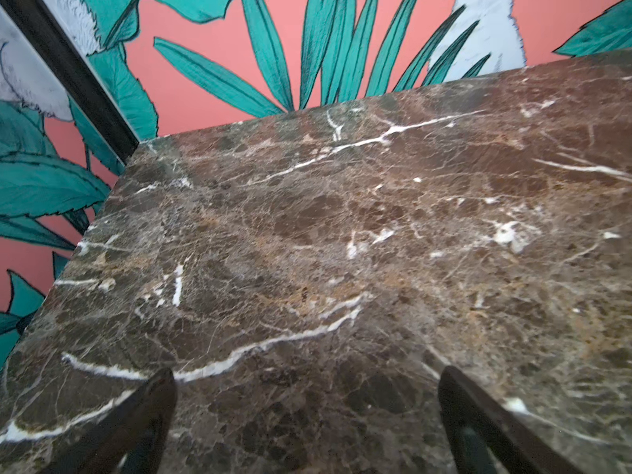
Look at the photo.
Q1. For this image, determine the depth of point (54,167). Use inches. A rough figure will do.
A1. 12in

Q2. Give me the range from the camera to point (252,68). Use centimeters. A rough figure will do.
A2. 36cm

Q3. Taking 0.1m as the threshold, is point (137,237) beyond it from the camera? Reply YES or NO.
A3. YES

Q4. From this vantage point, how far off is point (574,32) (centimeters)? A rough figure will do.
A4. 36cm

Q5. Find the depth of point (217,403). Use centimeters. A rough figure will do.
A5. 16cm

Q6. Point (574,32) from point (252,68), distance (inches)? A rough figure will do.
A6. 17in

